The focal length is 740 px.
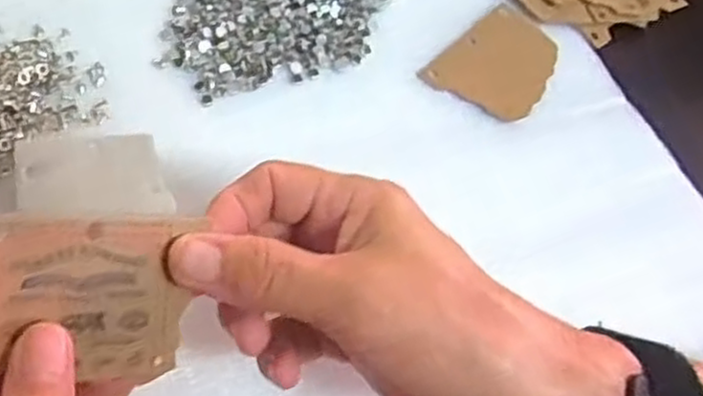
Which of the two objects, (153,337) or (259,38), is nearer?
(153,337)

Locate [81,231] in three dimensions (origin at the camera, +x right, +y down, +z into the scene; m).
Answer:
(-0.087, 0.011, 0.229)

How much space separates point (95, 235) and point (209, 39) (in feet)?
0.635

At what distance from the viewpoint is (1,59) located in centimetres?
35.6

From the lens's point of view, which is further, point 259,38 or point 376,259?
point 259,38

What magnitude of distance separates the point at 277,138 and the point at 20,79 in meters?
0.137

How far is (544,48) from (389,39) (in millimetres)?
89

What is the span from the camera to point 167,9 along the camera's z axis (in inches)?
15.96

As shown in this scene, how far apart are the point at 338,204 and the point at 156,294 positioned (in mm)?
71

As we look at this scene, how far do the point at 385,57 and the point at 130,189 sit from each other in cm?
20.4

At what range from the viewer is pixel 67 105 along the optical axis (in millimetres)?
359

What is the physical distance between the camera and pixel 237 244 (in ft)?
0.802

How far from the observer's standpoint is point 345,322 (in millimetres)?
239

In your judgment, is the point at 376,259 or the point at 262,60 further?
the point at 262,60

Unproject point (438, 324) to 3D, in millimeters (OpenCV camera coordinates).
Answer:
(24, 38, 238)

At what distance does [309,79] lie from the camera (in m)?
0.405

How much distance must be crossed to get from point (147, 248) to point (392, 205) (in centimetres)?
8.5

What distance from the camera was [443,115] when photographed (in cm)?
42.1

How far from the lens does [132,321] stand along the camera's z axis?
0.240 metres

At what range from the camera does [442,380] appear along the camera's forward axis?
24.2cm

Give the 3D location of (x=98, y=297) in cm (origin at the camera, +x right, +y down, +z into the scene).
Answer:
(-8.2, 3.3, 23.2)
